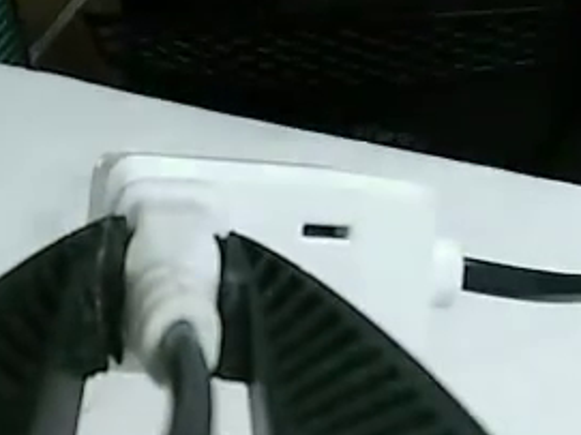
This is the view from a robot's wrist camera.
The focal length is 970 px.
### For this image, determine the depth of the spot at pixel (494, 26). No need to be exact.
approximately 66 cm

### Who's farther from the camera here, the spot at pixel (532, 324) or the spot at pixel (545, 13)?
the spot at pixel (545, 13)

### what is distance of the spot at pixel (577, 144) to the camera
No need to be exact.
approximately 73 cm

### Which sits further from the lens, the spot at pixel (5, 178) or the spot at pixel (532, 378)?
the spot at pixel (5, 178)

